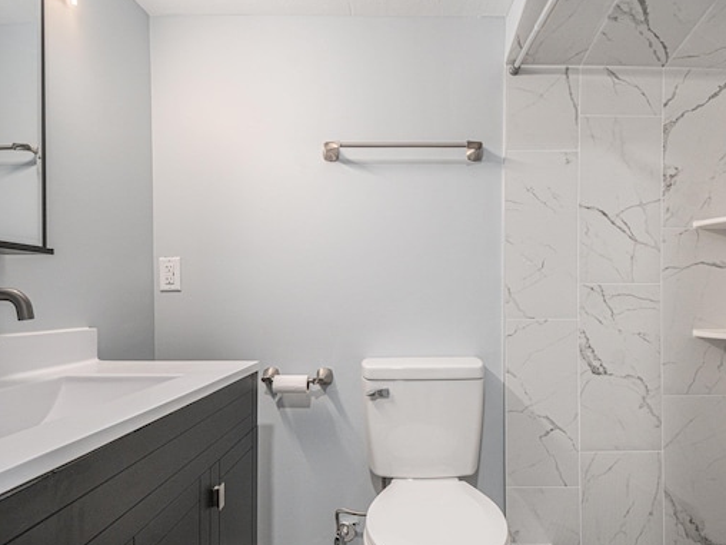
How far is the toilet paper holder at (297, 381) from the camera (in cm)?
166.9
